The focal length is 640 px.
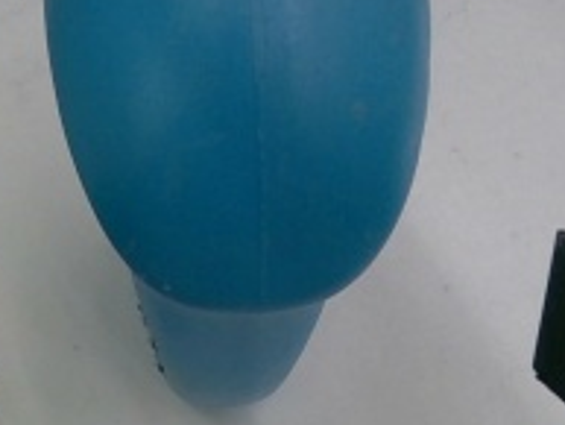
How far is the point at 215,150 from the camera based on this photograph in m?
0.074

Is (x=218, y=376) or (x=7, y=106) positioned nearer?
(x=218, y=376)

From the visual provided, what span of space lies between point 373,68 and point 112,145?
0.032 m

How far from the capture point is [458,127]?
10.71 inches

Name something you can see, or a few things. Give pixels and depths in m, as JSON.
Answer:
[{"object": "blue bottle", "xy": [241, 121], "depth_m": 0.073}]

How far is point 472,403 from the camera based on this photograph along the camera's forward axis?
229 millimetres

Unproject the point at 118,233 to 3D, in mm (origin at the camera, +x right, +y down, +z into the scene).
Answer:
(-22, 3, 83)

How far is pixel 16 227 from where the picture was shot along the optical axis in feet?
0.773

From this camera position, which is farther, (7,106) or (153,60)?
(7,106)

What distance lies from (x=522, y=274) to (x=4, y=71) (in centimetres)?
22.4

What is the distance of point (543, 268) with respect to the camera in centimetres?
25.1

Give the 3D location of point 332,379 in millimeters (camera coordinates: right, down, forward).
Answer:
(17, 59, 227)

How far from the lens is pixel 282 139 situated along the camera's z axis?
7.5cm

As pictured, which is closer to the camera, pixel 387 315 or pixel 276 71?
pixel 276 71

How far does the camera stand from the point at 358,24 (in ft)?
0.243

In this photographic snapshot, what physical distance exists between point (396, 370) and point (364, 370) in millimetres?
11

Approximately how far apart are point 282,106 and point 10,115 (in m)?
0.215

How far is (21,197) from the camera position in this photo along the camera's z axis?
24.0 centimetres
